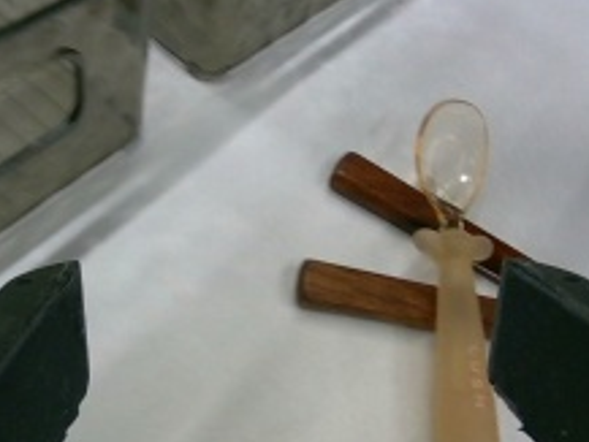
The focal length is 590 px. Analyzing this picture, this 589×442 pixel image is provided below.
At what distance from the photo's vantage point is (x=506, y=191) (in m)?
0.259

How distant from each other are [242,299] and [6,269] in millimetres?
77

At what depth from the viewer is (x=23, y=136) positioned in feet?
0.533

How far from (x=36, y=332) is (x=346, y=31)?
0.813ft

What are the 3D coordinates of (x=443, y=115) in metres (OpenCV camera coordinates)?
(0.066, -0.047, 0.275)

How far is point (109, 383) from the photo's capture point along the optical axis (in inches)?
6.71

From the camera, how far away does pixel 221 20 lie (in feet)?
0.742

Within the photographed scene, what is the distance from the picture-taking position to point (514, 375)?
0.317 ft

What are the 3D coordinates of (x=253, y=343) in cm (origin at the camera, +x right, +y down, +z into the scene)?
(-1.4, 4.0, 19.0)

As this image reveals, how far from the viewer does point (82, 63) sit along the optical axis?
164 mm

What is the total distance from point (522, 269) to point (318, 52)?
0.665 feet

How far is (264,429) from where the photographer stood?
175 mm

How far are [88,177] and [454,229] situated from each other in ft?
0.429

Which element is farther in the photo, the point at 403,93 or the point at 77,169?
the point at 403,93

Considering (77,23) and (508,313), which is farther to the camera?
(77,23)

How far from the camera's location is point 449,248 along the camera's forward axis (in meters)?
0.205

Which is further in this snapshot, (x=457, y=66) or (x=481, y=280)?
(x=457, y=66)

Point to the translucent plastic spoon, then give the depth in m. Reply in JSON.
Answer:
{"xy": [454, 286], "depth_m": 0.199}
